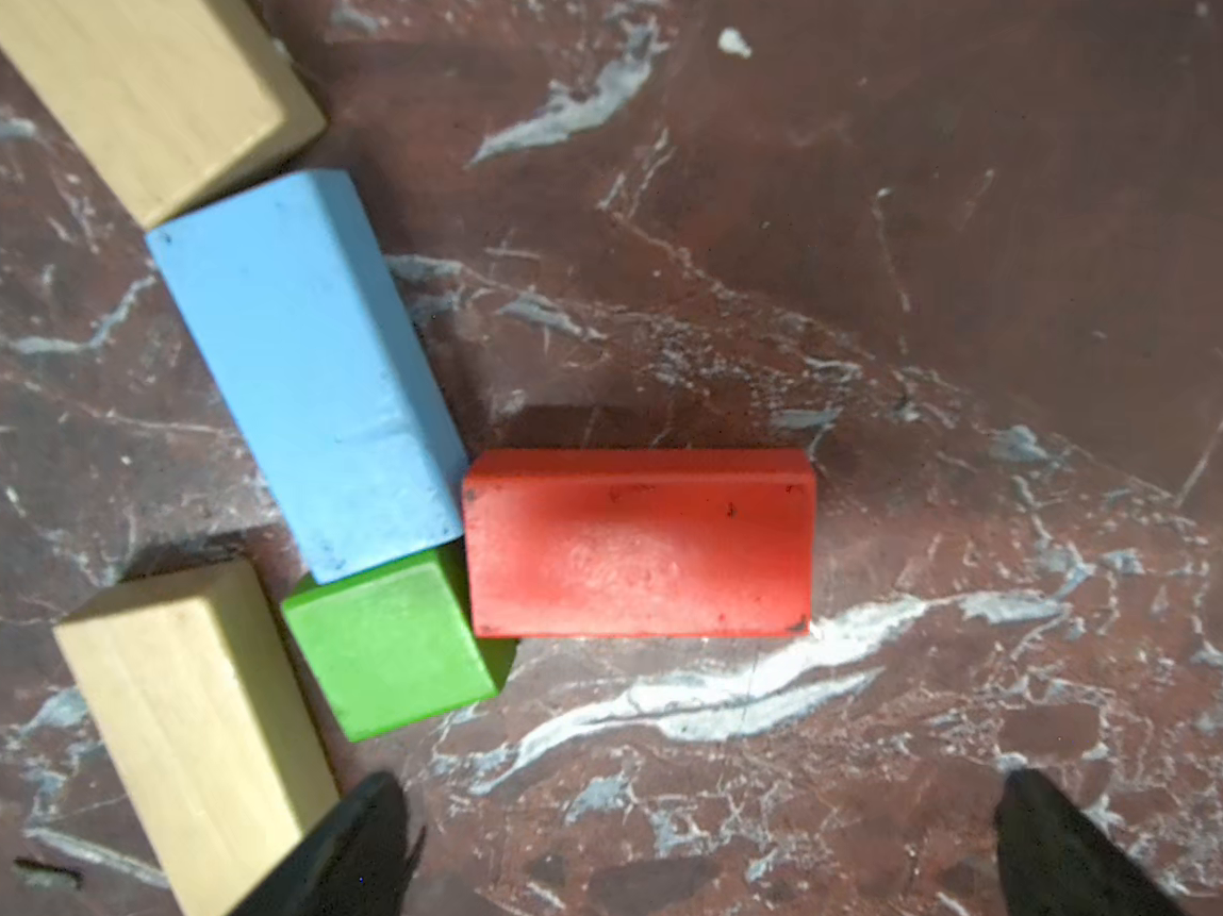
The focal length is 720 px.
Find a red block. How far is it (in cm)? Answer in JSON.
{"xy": [621, 544], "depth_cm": 12.6}
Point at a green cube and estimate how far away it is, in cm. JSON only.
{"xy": [400, 663], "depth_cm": 13.0}
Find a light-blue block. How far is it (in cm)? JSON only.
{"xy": [273, 264], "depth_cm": 11.2}
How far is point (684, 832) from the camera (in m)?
0.16
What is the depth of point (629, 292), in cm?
13.0
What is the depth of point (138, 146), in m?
0.11
